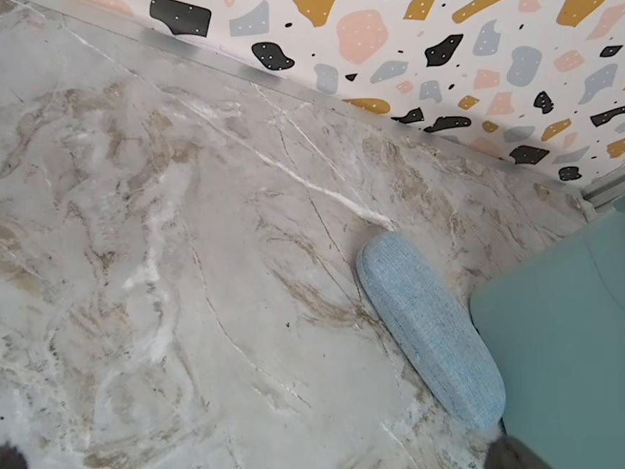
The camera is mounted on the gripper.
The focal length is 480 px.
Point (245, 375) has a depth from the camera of 325mm.
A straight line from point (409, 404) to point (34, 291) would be 283mm long.
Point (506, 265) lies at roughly 555mm from the camera.
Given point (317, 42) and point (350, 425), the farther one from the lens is point (317, 42).
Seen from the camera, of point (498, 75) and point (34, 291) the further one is point (498, 75).
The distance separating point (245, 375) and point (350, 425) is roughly 86mm.
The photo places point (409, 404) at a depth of 397mm.
